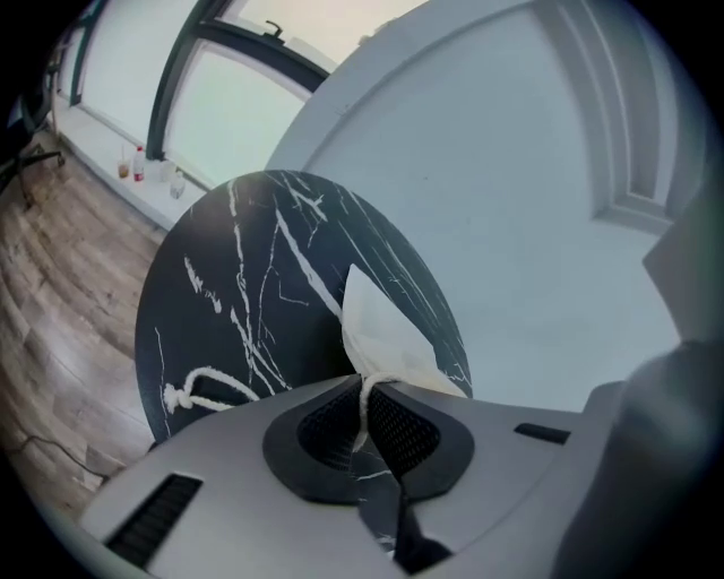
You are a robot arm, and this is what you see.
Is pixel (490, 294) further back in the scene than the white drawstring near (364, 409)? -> Yes.
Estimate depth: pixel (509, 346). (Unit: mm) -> 547mm.
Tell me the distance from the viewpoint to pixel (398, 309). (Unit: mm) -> 344mm.
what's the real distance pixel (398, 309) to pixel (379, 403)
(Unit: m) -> 0.26m.
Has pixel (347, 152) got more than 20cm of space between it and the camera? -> Yes.
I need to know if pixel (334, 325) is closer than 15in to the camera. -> Yes.
